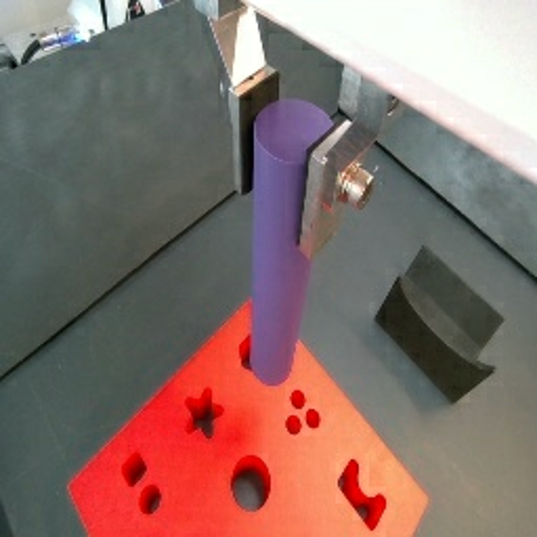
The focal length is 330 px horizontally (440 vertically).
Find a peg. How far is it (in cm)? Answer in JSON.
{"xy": [280, 244], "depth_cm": 15.6}
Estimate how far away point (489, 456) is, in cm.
36.8
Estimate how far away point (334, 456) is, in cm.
30.6
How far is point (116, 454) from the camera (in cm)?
29.0
